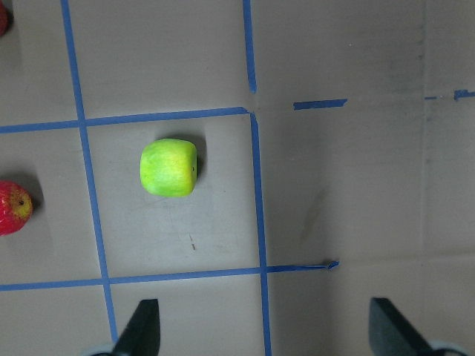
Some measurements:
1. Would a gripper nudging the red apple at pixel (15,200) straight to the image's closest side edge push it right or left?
left
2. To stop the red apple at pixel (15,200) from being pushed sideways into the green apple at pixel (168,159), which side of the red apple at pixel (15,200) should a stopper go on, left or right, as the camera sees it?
right
